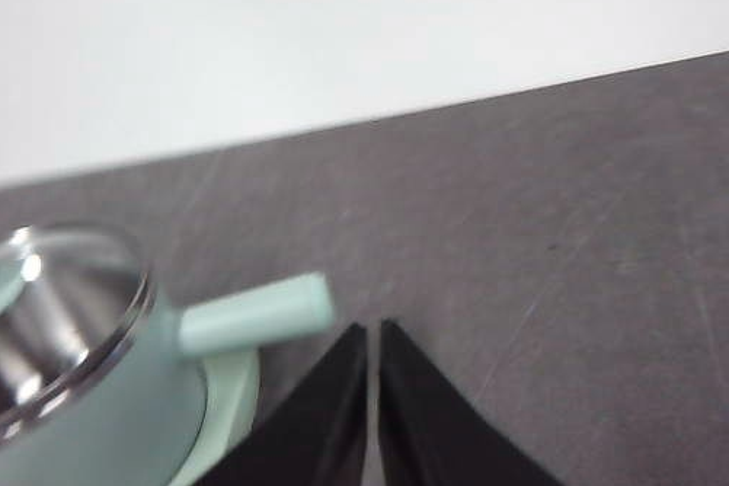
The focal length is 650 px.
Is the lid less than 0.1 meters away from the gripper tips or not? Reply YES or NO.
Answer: NO
